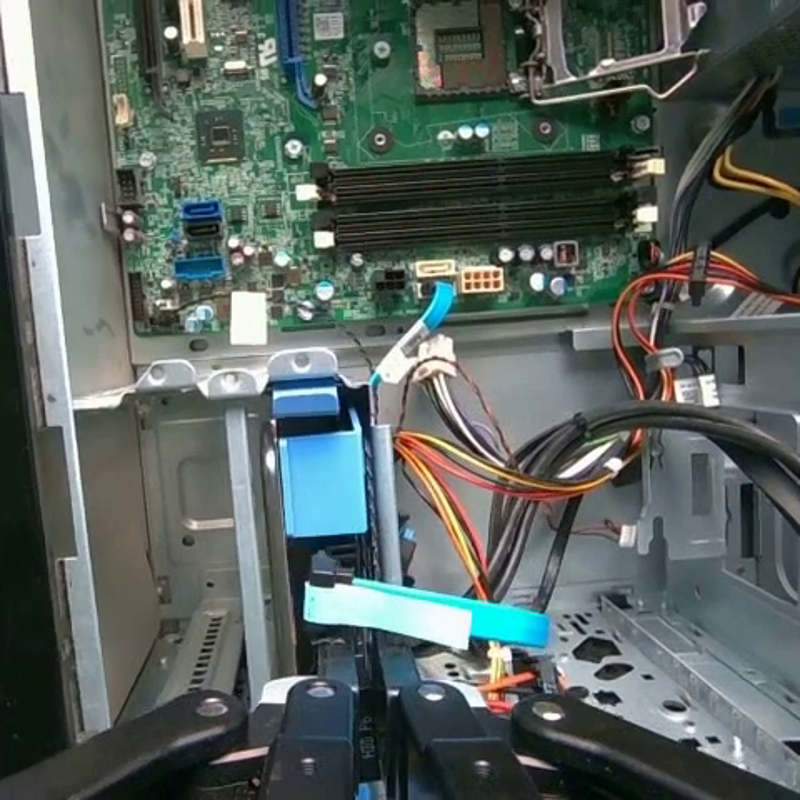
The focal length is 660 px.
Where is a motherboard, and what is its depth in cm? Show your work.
Position in the image: (329, 157)
Endpoints: (115, 167), (660, 161)
Span in pixels = sqrt((660 - 115)**2 + (167 - 161)**2) = 545 px
True span ~ 23.8 cm
Distance = focal length * true span / span in pixels = 660 * 23.8 / 545 = 28.8 cm
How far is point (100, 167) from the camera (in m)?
0.28
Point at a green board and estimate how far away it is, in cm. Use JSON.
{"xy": [162, 142], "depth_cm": 29.5}
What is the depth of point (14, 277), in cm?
14.7
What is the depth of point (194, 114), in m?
0.29
